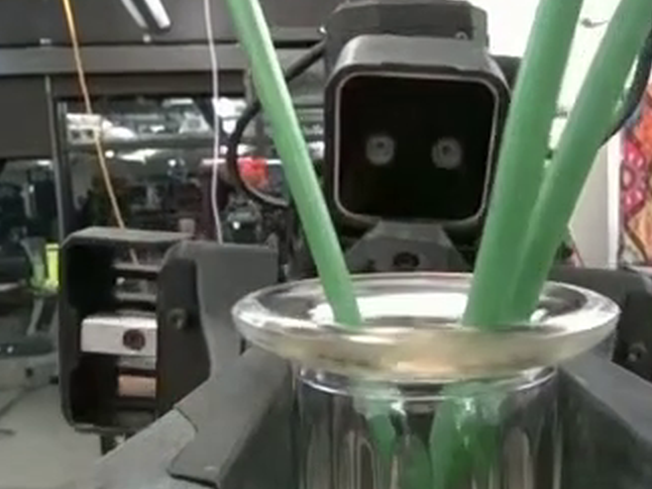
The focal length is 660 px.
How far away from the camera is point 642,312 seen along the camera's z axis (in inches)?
5.78

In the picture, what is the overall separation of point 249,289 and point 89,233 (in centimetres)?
5.1

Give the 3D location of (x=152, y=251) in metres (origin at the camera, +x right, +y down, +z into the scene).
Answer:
(-0.047, 0.002, 0.180)

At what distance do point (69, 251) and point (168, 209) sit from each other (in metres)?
4.740

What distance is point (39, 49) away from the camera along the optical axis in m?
4.654

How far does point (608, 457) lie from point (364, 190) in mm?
126

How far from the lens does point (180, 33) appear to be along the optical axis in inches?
187.65

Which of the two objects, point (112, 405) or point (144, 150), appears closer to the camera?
point (112, 405)

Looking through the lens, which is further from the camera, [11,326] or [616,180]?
[11,326]

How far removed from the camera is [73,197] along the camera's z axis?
4686 millimetres

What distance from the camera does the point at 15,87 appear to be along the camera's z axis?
4631mm

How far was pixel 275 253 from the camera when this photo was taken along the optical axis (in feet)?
0.521

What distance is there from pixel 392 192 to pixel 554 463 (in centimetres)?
11.5

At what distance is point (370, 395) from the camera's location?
8.1cm

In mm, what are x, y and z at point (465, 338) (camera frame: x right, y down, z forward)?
(17, 11, 79)

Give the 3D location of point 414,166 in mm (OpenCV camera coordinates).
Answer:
(26, -22, 187)

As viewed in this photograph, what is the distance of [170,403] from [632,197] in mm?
3436

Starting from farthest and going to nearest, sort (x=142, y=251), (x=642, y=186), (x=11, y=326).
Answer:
(x=11, y=326) → (x=642, y=186) → (x=142, y=251)

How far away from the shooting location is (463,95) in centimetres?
17.5

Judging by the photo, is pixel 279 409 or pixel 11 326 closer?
pixel 279 409

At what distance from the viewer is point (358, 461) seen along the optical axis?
82 mm

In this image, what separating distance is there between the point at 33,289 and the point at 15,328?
1.860ft

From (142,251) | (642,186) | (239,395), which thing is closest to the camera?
(239,395)
